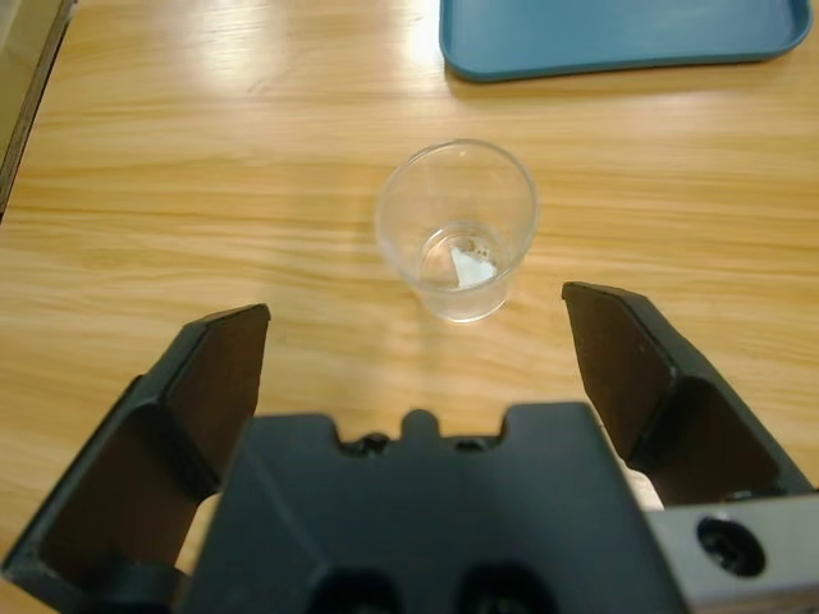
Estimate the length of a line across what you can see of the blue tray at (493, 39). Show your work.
Physical size ≈ 23.1 cm
Edge pixels: (440, 40), (800, 40)
Size in pixels = 800 - 440 = 360 px
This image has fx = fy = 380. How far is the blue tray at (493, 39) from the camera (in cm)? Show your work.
Distance = focal length · physical size / size in pixels = 380 · 23.1 / 360 = 24.4 cm
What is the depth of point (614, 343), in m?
0.094
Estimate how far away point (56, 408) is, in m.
0.294
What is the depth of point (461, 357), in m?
0.242
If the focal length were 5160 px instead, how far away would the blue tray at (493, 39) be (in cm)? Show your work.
Distance = focal length · physical size / size in pixels = 5160 · 23.1 / 360 = 331.1 cm
